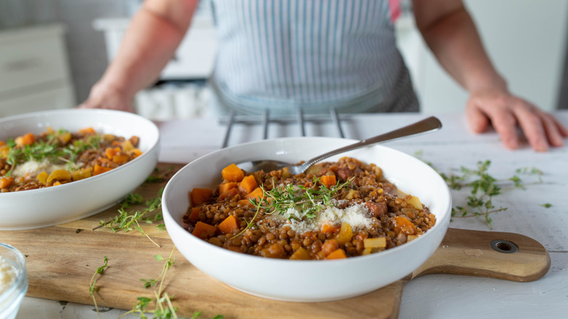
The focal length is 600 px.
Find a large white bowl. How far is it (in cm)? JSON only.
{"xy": [308, 271], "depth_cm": 37.1}
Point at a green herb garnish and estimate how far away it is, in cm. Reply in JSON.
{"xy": [296, 200], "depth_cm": 46.0}
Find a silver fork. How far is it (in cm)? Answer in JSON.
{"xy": [380, 138], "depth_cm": 53.8}
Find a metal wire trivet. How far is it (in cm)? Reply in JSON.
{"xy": [280, 120], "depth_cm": 76.4}
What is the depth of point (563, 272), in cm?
45.0
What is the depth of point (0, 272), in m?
0.404
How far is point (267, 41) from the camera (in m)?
0.840
